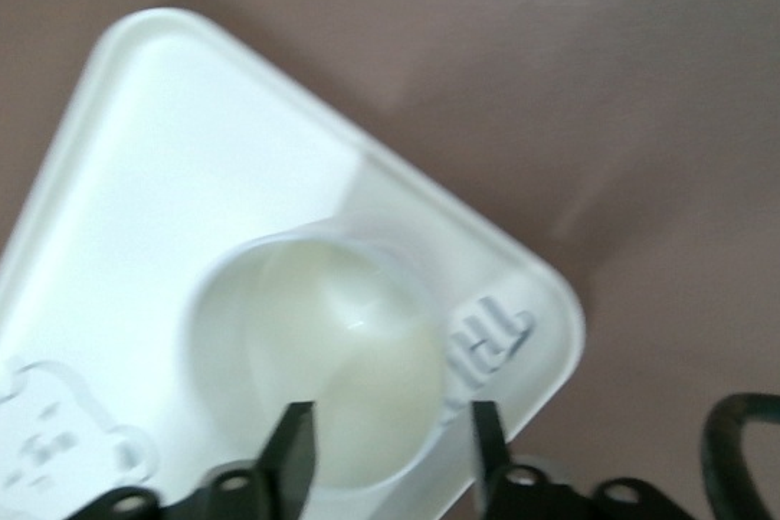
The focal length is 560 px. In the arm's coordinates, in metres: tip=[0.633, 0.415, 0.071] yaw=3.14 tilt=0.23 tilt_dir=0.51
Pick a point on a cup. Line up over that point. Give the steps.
Cup: pixel (320, 313)
Where the gripper would land: (427, 346)
Offset right in the picture ≈ -0.041 m
Offset up in the picture ≈ 0.013 m
Picture right, in the arm's axes = (cos(yaw), sin(yaw)) = (cos(3.14), sin(3.14)) = (-1.000, 0.002)
Picture up, in the arm's axes = (-sin(yaw), cos(yaw)) = (-0.002, -1.000)
Move = offset right · picture right + offset up · picture up = -0.041 · (-1.000, 0.002) + 0.013 · (-0.002, -1.000) = (0.041, -0.013) m
Target = tip + move = (0.633, 0.415) + (0.041, -0.013) = (0.674, 0.402) m
Distance to move = √(0.041² + (-0.013)²) = 0.043 m
Already lined up (within 0.02 m)? 0.043 ≥ 0.02, so no
